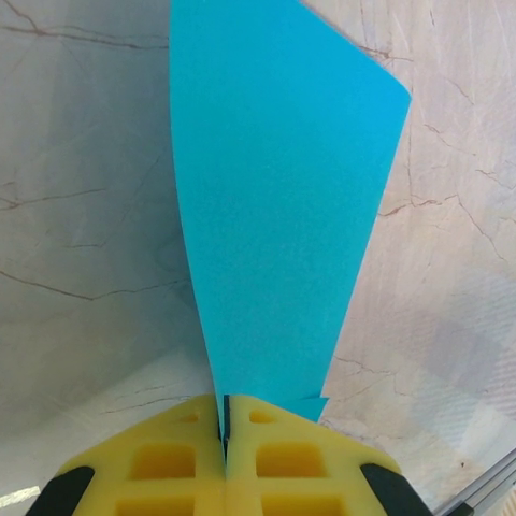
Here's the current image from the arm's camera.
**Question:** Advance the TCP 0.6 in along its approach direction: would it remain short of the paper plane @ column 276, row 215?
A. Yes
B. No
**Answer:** A. Yes

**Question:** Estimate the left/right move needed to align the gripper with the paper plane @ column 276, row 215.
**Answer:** right 14 mm

